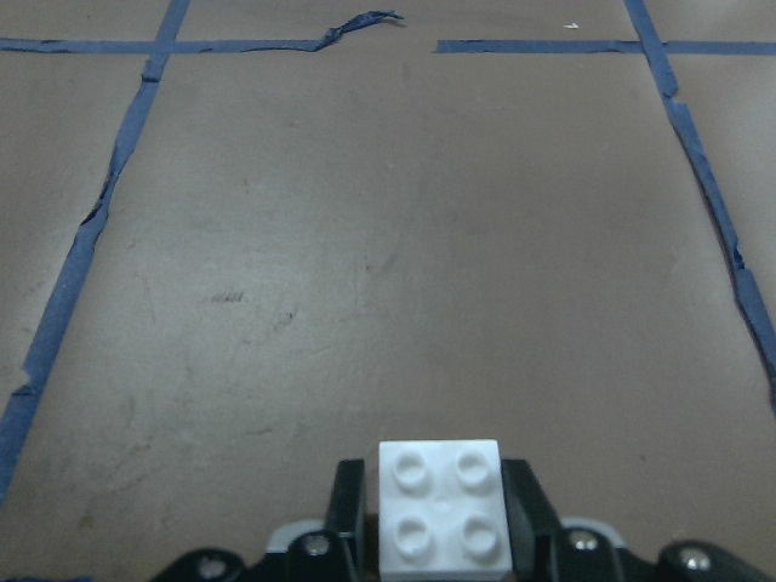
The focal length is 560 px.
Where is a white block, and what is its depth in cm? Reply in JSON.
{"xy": [443, 514], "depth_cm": 13.9}
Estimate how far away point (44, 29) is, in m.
0.29
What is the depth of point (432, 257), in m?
0.21
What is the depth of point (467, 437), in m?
0.17
